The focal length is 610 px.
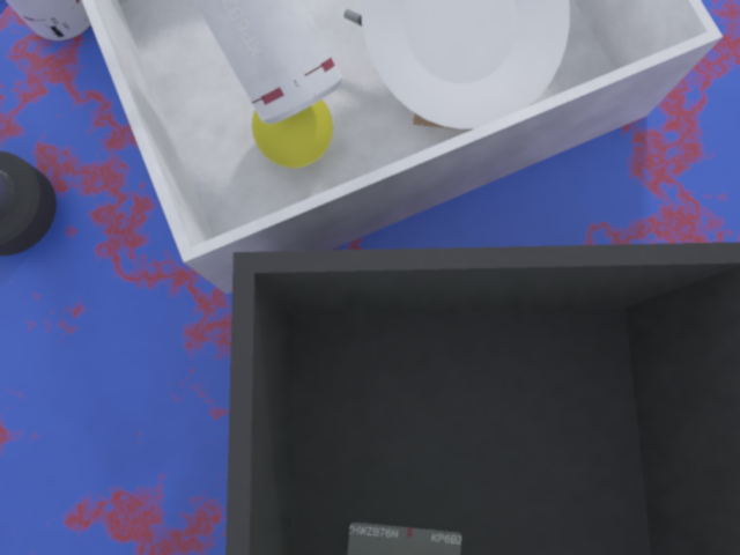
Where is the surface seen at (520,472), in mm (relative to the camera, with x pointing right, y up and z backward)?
(119, -153, -481)

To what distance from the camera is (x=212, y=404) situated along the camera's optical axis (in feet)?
1.624

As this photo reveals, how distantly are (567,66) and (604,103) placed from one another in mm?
112

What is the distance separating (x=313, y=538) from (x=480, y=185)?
12.51 inches

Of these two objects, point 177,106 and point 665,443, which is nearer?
point 665,443

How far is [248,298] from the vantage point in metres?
0.340

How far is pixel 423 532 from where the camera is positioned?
1.546 ft

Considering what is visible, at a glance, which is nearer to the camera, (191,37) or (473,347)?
(473,347)

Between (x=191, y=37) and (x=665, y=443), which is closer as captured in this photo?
(x=665, y=443)

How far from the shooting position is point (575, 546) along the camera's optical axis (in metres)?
0.470

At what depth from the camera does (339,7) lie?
563mm

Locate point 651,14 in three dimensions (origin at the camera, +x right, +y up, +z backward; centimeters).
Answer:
(21.8, 20.4, -47.4)

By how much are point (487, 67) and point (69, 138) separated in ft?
1.205

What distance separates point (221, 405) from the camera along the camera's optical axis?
495 mm

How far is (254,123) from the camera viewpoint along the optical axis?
0.486 m

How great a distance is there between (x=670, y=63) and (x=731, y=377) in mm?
222

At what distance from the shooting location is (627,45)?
517 mm

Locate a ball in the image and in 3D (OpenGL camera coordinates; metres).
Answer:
(295, 137), at (-0.058, 0.109, -0.475)
